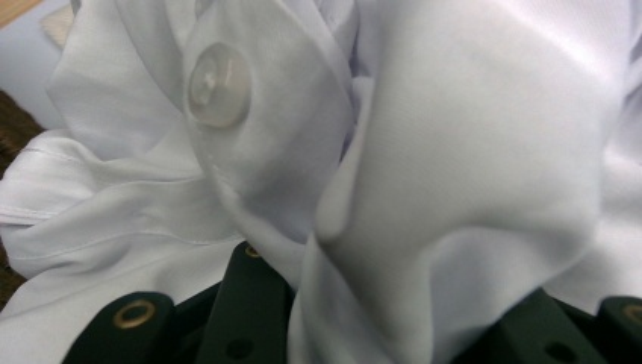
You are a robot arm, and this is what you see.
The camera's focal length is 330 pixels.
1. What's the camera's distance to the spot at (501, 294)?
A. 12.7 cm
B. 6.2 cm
B.
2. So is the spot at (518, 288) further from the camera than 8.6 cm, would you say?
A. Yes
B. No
B.
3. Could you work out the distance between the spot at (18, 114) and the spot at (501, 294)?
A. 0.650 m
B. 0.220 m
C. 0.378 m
C.
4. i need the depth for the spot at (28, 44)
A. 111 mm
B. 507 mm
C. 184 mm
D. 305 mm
D.
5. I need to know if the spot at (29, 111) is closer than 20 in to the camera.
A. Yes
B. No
A.
